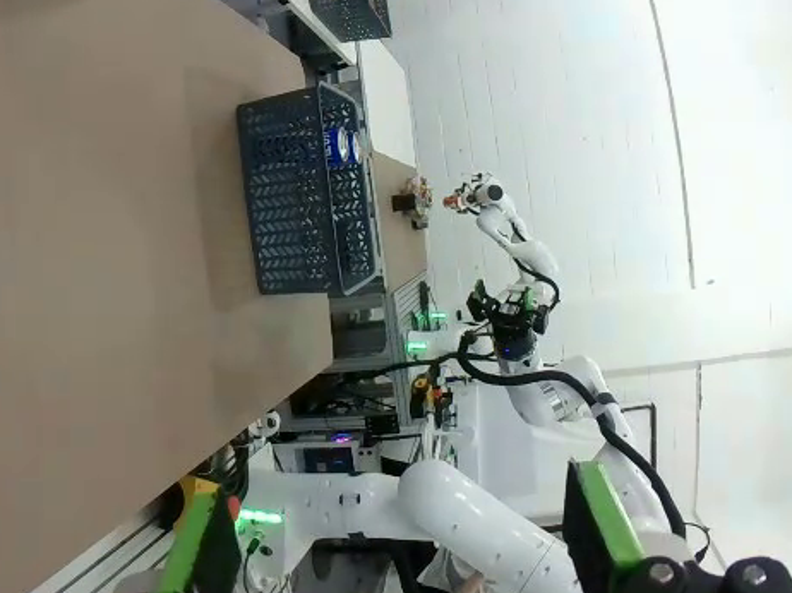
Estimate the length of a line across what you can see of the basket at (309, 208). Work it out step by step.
Physical span ≈ 28.2 cm
Opposite edges: (293, 91), (320, 292)
Apparent span = √((320 - 293)² + (292 - 91)²) = 203 px
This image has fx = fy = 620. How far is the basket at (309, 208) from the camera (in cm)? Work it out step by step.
Depth = focal length · physical span / apparent span = 620 · 28.2 / 203 = 86.1 cm
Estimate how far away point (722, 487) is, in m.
4.198
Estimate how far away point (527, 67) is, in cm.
398.4
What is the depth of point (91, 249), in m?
0.511
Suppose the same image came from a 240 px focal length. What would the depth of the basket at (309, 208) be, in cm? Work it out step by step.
Depth = focal length · physical span / apparent span = 240 · 28.2 / 203 = 33.3 cm
